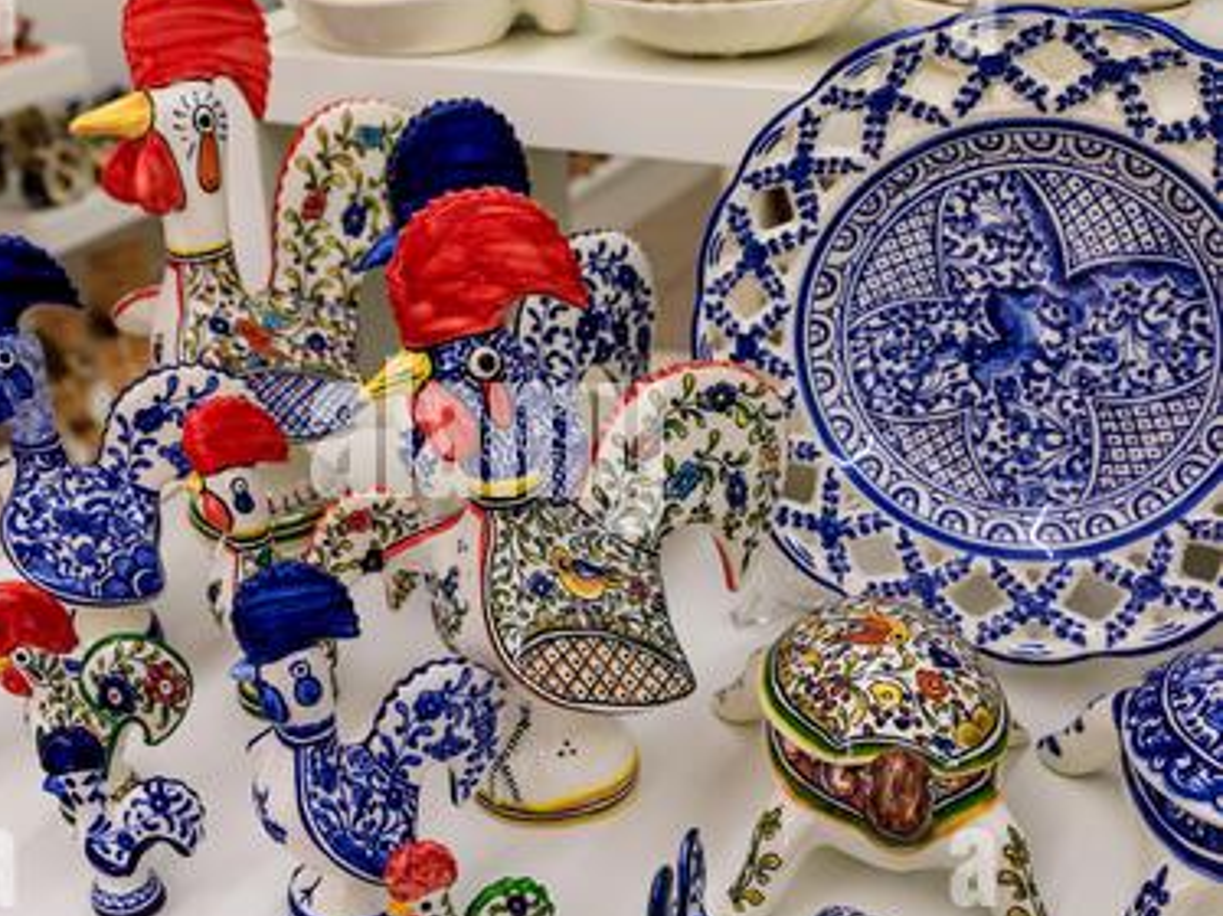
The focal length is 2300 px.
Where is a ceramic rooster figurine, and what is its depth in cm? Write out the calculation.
Position in the image: (531, 538)
Opposite edges: (485, 191), (616, 799)
Size in the image = sqrt((616 - 485)^2 + (799 - 191)^2) = 622 px
Real size: about 27.6 cm
Distance = focal length * real size / size in the image = 2300 * 27.6 / 622 = 102.1 cm
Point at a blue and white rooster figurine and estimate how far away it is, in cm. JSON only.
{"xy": [47, 485], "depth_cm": 110.1}
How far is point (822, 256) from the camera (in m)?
1.14
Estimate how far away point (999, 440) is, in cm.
114.1
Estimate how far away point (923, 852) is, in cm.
101.1
